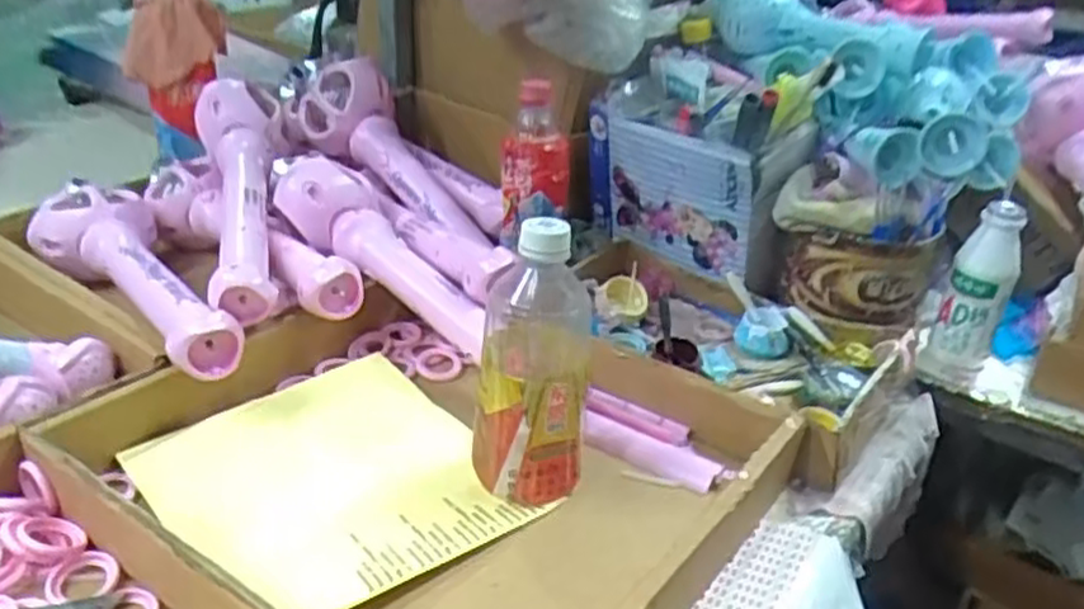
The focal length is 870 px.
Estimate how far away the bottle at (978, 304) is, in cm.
74.3
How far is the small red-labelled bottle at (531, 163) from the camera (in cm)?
78.5
